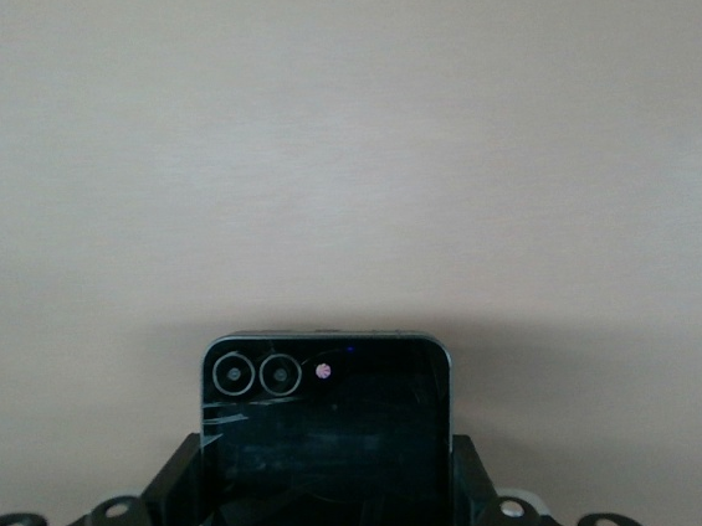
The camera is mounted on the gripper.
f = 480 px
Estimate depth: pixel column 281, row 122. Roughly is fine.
0.19 m
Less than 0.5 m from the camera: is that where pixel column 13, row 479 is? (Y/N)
Y
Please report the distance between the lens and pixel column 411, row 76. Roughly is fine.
0.19 m
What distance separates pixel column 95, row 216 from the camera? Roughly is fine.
0.19 m
